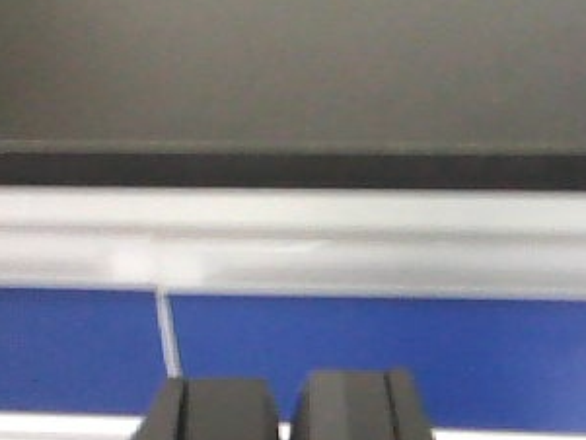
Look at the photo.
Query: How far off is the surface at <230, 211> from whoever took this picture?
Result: Approx. 44.6 cm
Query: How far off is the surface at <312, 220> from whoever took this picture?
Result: Approx. 44.5 cm
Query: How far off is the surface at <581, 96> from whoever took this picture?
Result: Approx. 42.8 cm
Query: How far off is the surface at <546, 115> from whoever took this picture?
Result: Approx. 41.5 cm
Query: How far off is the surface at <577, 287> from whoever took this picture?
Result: Approx. 46.8 cm
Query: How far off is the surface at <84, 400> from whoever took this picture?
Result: Approx. 55.3 cm
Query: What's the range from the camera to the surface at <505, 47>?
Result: Approx. 46.7 cm
